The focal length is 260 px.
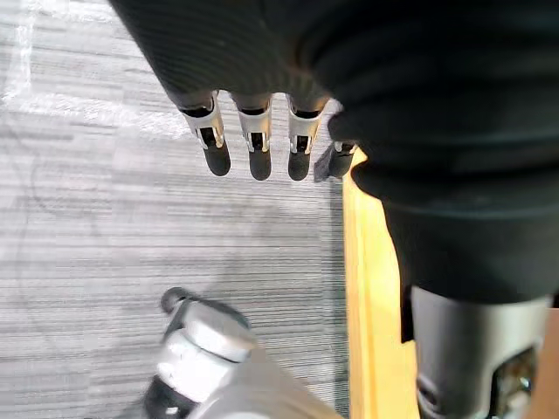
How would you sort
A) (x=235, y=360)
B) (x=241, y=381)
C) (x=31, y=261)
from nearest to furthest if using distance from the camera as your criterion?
(x=241, y=381)
(x=235, y=360)
(x=31, y=261)

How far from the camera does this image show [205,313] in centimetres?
26.3

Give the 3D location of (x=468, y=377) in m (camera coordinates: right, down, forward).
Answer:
(0.043, 0.038, 0.063)

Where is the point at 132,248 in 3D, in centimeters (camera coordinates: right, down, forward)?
(-32.4, 6.3, 55.2)

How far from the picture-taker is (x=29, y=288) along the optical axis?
0.504 metres

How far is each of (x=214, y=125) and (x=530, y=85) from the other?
12.9 cm

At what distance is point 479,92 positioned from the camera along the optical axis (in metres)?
0.042

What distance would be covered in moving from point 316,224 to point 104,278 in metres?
0.466

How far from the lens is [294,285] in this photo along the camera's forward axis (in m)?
0.609

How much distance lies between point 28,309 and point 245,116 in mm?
629

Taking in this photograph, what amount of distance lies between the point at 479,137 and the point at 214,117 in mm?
120

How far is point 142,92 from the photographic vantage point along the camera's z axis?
608mm

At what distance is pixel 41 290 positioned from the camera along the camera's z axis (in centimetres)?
50.8

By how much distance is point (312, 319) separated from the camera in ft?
1.984

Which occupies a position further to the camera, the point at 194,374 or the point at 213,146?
the point at 194,374

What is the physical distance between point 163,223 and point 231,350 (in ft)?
1.347

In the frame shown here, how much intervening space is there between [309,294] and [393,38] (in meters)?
0.604

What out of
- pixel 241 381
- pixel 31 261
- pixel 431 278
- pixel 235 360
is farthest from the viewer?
pixel 31 261

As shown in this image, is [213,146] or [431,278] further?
[213,146]

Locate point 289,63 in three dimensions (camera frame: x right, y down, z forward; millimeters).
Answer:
(1, -42, 72)

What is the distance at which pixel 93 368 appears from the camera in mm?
504

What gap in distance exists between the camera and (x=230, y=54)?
7.2cm

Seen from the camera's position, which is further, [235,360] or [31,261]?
[31,261]
